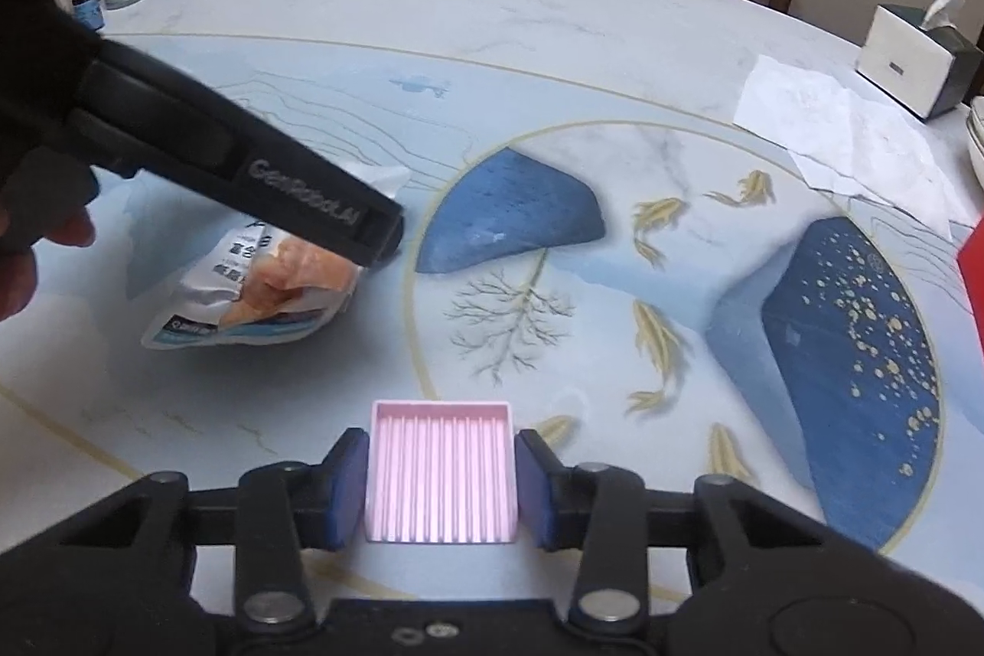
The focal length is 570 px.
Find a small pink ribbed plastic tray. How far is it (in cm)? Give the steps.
Position in the image: (441, 475)
Endpoints: (441, 402), (441, 543)
Size in pixels = 543 - 402 = 141 px
Real size ~ 3.9 cm
Depth = focal length * real size / size in pixels = 570 * 3.9 / 141 = 15.8 cm
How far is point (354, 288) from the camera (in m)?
0.21
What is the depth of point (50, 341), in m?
0.20
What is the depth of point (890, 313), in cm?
21.1
